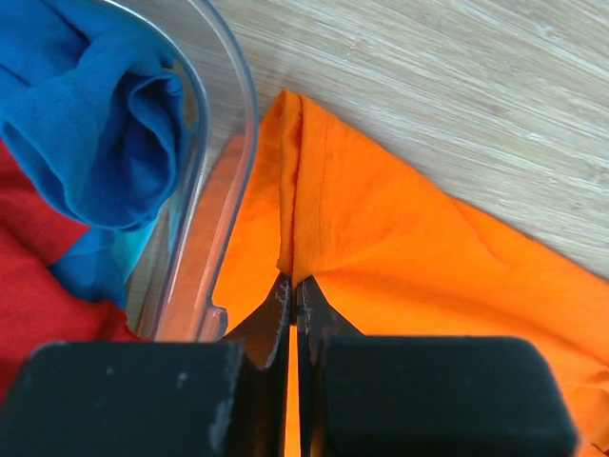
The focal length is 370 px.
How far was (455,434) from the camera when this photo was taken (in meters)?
0.029

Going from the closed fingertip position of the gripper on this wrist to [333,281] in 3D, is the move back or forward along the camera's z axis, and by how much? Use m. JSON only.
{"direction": "forward", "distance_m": 0.075}

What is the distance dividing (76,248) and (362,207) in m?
0.144

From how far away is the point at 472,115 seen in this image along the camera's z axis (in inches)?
8.50

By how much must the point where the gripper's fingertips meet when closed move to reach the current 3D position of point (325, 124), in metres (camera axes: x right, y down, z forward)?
(0.014, -0.073, 0.042)

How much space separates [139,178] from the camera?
14.8 cm

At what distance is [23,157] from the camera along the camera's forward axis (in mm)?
99

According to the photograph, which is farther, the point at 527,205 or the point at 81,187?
the point at 527,205

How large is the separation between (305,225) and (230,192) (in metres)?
0.045

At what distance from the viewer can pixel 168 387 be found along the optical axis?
0.031 m

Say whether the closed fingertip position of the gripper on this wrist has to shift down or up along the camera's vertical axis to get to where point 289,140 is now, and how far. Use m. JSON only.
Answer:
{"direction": "up", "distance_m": 0.063}

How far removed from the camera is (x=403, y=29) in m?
0.186

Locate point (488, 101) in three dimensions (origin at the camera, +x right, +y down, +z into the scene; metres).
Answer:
(0.105, -0.074, 0.213)

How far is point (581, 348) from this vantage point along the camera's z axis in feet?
1.099

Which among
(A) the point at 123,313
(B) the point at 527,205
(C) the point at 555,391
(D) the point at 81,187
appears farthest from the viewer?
(B) the point at 527,205

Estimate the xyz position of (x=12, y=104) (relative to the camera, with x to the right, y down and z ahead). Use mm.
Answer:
(-69, -30, 87)

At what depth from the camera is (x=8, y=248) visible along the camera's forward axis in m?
0.144

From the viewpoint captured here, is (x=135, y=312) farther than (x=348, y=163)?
Yes

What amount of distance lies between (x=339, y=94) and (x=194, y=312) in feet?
0.486

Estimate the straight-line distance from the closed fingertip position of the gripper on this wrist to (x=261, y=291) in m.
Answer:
0.083

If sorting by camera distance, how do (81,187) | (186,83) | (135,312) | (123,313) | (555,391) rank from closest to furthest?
(555,391)
(81,187)
(186,83)
(123,313)
(135,312)

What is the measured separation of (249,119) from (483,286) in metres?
0.204

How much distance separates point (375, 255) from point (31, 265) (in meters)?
0.173

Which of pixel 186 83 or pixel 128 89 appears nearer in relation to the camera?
pixel 128 89

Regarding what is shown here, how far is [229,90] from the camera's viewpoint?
0.597ft

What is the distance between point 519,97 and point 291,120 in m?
0.138

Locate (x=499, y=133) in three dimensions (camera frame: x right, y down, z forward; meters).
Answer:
(0.118, -0.059, 0.225)
